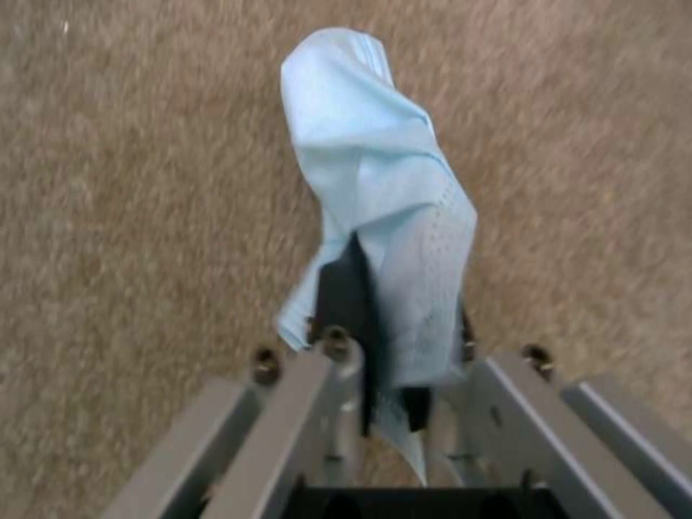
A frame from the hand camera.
Question: Could you estimate how far the pale blue crumpled paper at 375,179 is from the camera, in centimeters? Round it. Leave out the unit.
Answer: 13

Question: Can you tell how far pixel 635,254 is from the camera, in centimeters? Round it. Leave out the unit.
Answer: 17

Question: What distance separates pixel 479,83 from the camera, in centimeters? Round it. Leave out the unit.
Answer: 19

Question: What's the distance from my viewpoint to pixel 47,33, in centimeters? Round it. Leave out the unit.
Answer: 16

Question: Which one is more distant from the lens: pixel 502,319 or pixel 383,126?
Answer: pixel 502,319

Question: What is the distance between the camera and pixel 72,79, in centimeters? Round it. Leave out the unit.
Answer: 16

